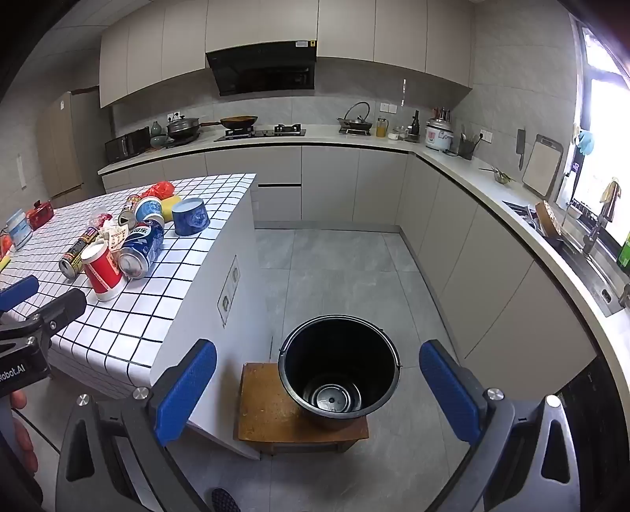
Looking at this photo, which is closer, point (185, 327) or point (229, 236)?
point (185, 327)

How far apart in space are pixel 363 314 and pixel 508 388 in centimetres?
91.8

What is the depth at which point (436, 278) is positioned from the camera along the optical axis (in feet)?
4.581

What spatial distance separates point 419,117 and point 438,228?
133.8 centimetres

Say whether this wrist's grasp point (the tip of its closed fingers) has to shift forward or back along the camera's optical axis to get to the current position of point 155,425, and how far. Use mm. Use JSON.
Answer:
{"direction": "back", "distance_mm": 77}

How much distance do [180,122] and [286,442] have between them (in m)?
2.386

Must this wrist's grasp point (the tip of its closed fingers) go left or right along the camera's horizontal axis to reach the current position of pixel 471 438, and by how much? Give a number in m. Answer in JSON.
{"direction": "right", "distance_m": 0.050}

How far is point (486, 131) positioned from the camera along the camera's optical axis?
51.12 inches

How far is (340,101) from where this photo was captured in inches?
70.70

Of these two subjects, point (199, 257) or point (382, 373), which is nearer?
point (199, 257)

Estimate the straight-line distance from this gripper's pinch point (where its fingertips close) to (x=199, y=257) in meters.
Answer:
0.322

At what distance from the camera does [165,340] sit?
0.248 meters

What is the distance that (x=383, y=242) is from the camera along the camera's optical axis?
6.493 ft

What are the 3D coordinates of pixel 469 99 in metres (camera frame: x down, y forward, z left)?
(-1.500, 1.378, -1.328)

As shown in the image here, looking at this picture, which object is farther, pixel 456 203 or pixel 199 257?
pixel 456 203

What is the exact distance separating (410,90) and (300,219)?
164.3cm

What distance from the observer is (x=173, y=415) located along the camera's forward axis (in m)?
0.064

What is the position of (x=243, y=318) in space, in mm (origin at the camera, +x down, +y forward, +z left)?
(145, 718, 228)

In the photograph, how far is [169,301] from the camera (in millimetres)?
294

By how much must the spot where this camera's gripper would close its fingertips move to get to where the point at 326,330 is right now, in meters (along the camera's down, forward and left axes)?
(0.099, 0.415, -0.019)

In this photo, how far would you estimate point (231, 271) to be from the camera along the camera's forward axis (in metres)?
0.594

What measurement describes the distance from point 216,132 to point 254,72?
728mm

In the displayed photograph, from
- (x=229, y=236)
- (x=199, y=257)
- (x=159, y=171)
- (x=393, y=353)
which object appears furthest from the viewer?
(x=159, y=171)

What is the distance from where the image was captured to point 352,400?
1.869 feet

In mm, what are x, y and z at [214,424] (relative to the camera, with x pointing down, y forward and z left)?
(337, 418, 226)

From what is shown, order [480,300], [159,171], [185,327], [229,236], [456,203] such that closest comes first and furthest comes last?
1. [185,327]
2. [229,236]
3. [480,300]
4. [456,203]
5. [159,171]

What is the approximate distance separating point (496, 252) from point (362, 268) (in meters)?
0.992
